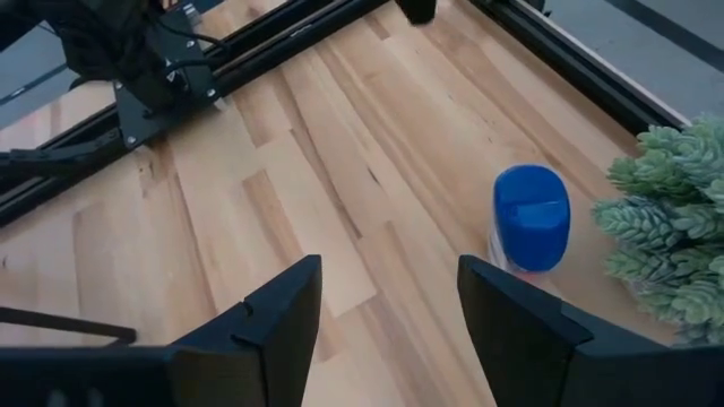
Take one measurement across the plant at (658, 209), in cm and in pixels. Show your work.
True size ≈ 11.0 cm
Edge pixels: (658, 127), (658, 319)
Size in the image = 319 - 127 = 192 px
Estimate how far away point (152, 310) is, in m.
0.346
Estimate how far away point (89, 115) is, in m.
0.499
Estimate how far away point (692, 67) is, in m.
1.239
